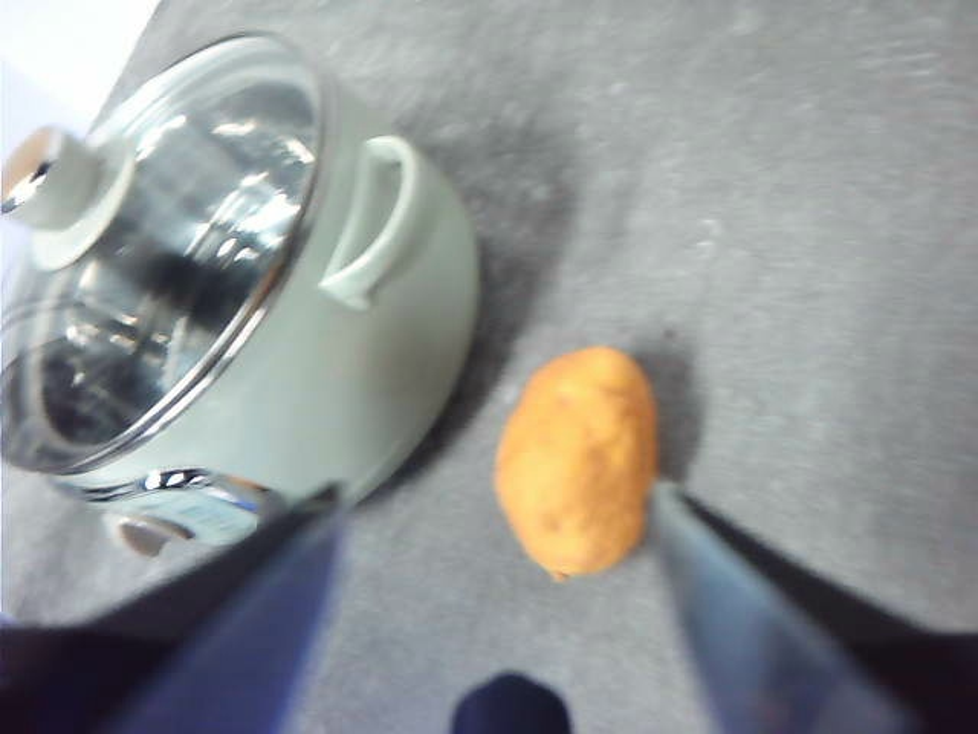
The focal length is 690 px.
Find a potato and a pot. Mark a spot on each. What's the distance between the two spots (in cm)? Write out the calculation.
Potato: pixel (581, 456), depth: about 26.5 cm
Pot: pixel (307, 352), depth: about 28.3 cm
Offset across the image: about 11.7 cm
Depth offset = 28.3 - 26.5 = 1.8 cm
Total distance = sqrt(offset across the image^2 + depth offset^2) = sqrt(11.7^2 + 1.8^2) = 11.8 cm
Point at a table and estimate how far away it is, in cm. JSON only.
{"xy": [795, 230], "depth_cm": 31.3}
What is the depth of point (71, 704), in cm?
6.1
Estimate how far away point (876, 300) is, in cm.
28.3
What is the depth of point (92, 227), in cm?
29.9
